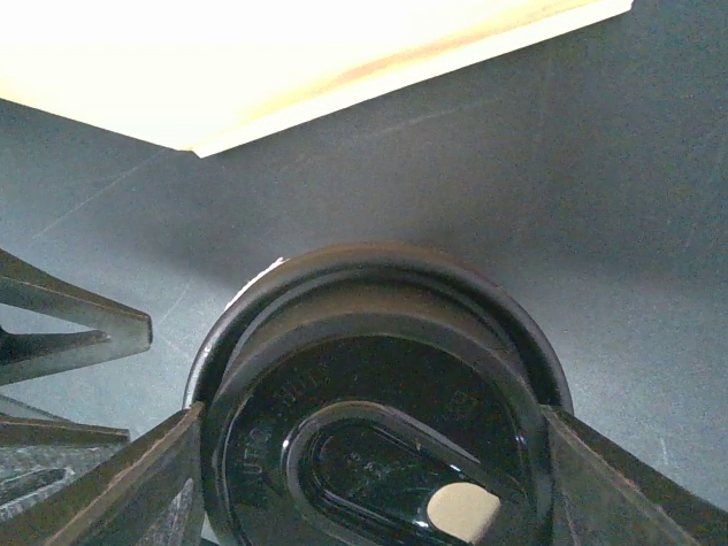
### Estimate the camera's range to the black lid at (385, 435).
a) 8.5 centimeters
b) 4.5 centimeters
c) 16.2 centimeters
a) 8.5 centimeters

### Estimate the camera's range to pixel (286, 201).
a) 47.3 centimeters
b) 23.3 centimeters
b) 23.3 centimeters

### Estimate the camera's range to pixel (219, 50).
a) 14.3 centimeters
b) 46.7 centimeters
c) 25.9 centimeters
a) 14.3 centimeters

### Estimate the camera's range to pixel (689, 251).
a) 9.7 centimeters
b) 18.8 centimeters
c) 5.0 centimeters
b) 18.8 centimeters

